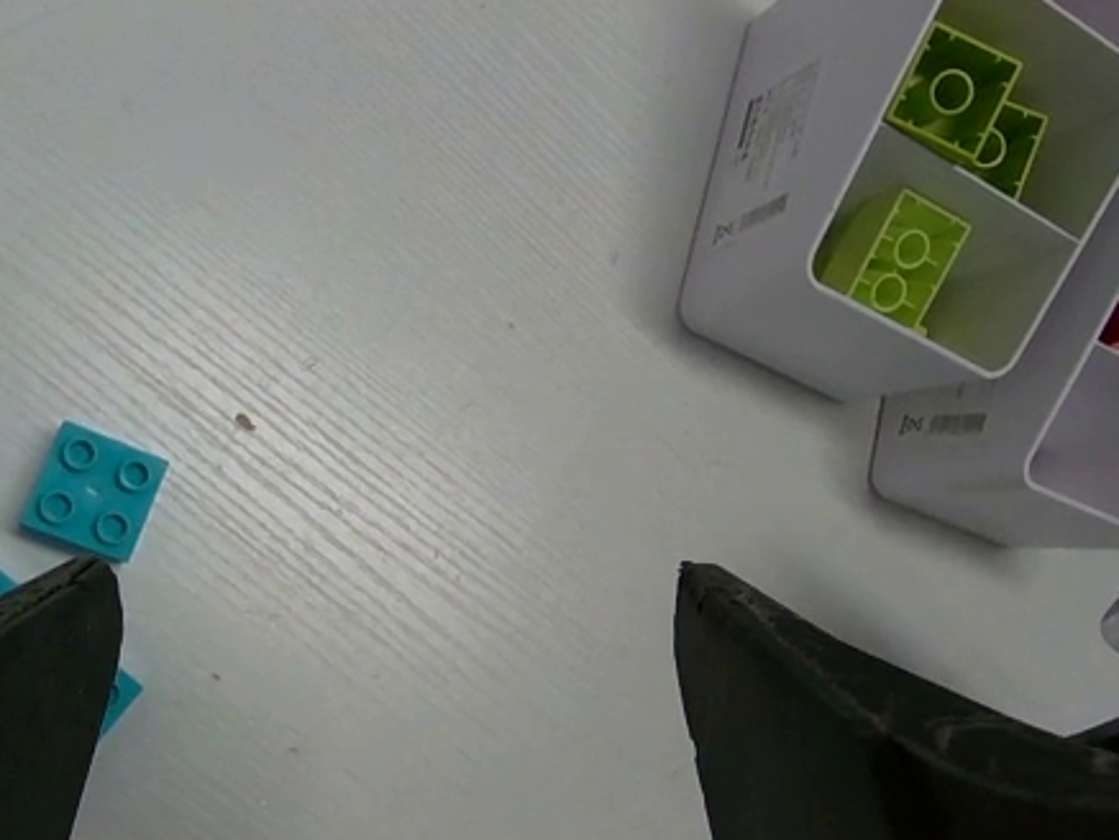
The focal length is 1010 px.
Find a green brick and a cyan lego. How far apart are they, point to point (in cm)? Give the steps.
Green brick: pixel (894, 249), depth ≈ 34.0 cm
Cyan lego: pixel (93, 498), depth ≈ 28.2 cm
Difference across the image ≈ 26.6 cm
Depth difference = 34.0 - 28.2 = 5.8 cm
Straight-line distance = √(difference across the image² + depth difference²) = √(26.6² + 5.8²) = 27.2 cm
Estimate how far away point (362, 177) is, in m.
0.341
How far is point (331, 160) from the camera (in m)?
0.337
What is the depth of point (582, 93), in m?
0.376
